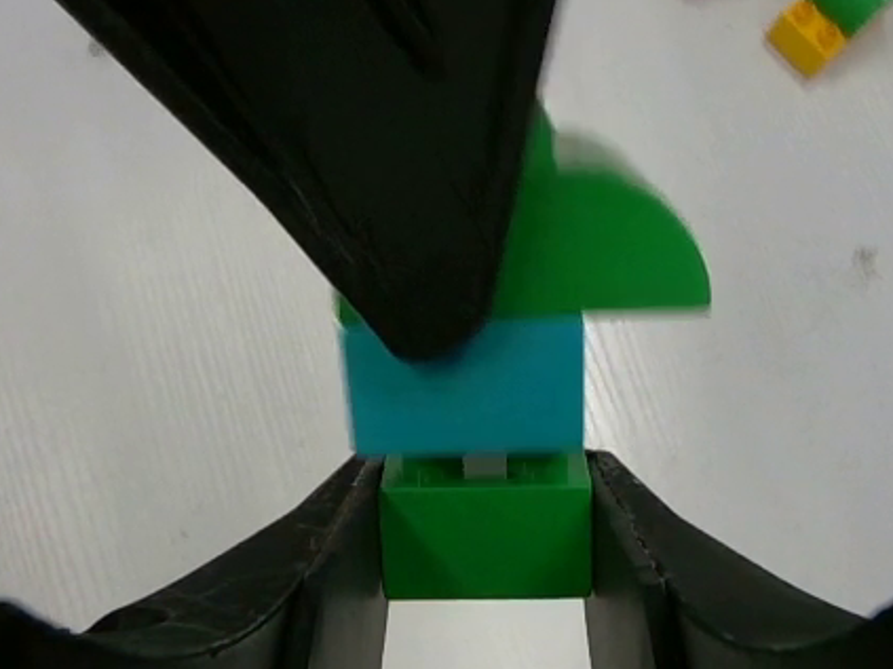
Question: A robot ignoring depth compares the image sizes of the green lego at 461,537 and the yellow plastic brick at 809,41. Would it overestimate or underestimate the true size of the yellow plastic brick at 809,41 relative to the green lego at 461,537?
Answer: underestimate

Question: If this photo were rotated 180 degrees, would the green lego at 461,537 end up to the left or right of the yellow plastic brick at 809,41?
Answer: right

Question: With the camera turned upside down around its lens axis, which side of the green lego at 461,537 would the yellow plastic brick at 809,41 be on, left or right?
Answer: left

